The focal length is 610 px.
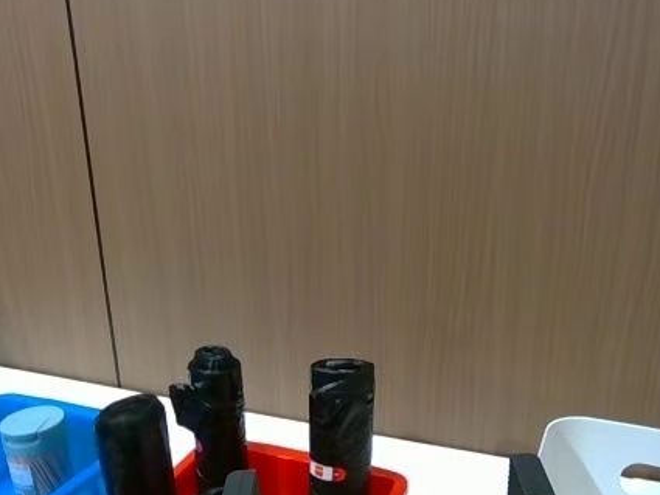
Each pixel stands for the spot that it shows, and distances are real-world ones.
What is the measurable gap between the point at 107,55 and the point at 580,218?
1.607ft

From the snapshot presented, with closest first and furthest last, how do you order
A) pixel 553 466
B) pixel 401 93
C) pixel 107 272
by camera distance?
1. pixel 553 466
2. pixel 401 93
3. pixel 107 272

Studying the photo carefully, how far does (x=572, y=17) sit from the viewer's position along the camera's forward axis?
48.5cm

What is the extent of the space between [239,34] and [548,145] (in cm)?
30.2

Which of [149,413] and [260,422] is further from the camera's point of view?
[260,422]

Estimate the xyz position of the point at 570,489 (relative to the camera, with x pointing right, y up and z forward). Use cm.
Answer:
(18.4, -18.6, 44.4)

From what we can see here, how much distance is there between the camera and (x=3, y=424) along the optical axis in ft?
1.672

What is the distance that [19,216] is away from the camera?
0.744m

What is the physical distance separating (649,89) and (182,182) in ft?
1.470

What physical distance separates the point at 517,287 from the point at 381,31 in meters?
0.259

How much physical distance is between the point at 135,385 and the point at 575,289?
0.521 metres

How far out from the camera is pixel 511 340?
0.567 m

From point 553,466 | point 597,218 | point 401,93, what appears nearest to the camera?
point 553,466

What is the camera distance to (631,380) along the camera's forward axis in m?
0.533

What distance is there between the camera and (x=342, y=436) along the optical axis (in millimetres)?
413

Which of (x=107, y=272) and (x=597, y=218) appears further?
(x=107, y=272)

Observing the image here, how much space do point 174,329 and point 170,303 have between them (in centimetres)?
3.2

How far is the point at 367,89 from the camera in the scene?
56.1 centimetres

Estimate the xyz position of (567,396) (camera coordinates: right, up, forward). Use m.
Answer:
(0.226, -0.142, 0.559)

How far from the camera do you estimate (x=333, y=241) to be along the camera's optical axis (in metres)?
0.609

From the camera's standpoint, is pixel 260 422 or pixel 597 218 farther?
pixel 260 422

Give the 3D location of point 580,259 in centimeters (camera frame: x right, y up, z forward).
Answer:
(22.1, -1.1, 52.6)

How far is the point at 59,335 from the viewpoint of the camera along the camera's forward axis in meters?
0.772
